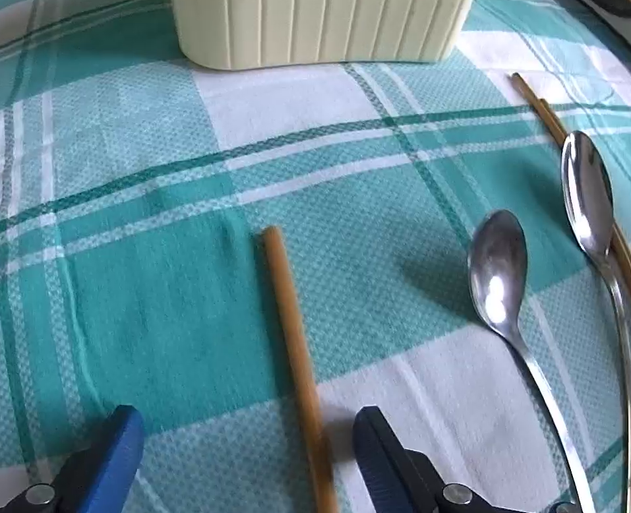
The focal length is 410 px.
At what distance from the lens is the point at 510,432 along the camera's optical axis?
12.4cm

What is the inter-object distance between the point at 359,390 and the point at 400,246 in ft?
0.183

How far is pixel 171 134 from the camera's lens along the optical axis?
0.535 feet

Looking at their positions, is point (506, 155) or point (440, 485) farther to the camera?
point (506, 155)

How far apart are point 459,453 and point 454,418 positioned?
1.2 cm

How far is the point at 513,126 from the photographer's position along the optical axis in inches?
7.99

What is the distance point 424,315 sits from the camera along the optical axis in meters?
0.140

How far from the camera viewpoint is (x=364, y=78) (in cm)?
19.8

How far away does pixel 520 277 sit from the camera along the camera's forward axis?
0.467 ft

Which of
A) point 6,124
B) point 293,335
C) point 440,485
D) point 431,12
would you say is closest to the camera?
point 440,485

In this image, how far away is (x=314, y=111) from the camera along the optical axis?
0.587 feet

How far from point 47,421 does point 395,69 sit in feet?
0.753

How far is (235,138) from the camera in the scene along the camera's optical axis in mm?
165

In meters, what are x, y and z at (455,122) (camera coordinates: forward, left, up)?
(0.193, -0.073, 0.069)

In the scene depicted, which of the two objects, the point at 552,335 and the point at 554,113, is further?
the point at 554,113

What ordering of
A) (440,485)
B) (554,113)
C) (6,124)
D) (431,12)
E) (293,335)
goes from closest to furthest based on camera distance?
(440,485)
(293,335)
(6,124)
(431,12)
(554,113)

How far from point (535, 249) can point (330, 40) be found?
0.449 ft

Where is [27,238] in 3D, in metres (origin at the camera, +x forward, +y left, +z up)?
(0.131, 0.111, 0.011)

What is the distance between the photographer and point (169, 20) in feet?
0.679

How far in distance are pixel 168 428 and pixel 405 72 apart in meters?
0.206

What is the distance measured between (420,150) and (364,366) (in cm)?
10.2

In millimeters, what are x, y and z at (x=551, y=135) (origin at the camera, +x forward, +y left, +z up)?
(208, -144, 76)

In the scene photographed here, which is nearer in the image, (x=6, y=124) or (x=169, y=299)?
(x=169, y=299)
